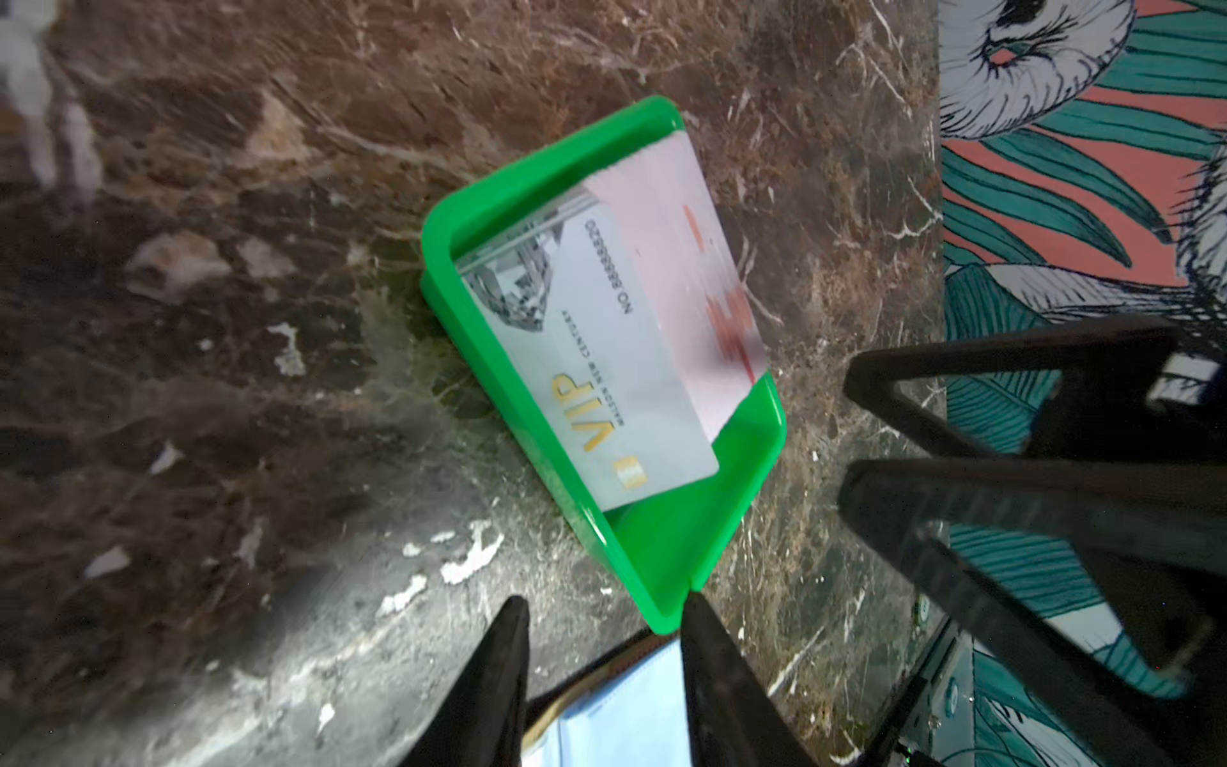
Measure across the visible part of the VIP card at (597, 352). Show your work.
True span ~ 8.9 cm
Edges: (524, 220), (672, 487)
Span in pixels = sqrt((672 - 524)**2 + (487 - 220)**2) = 305 px
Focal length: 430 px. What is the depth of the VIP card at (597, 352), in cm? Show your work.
Distance = focal length * true span / span in pixels = 430 * 8.9 / 305 = 12.5 cm
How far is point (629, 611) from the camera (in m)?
0.179
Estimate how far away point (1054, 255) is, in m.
0.461
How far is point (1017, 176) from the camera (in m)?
0.479
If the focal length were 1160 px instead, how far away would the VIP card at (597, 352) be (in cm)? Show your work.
Distance = focal length * true span / span in pixels = 1160 * 8.9 / 305 = 33.8 cm
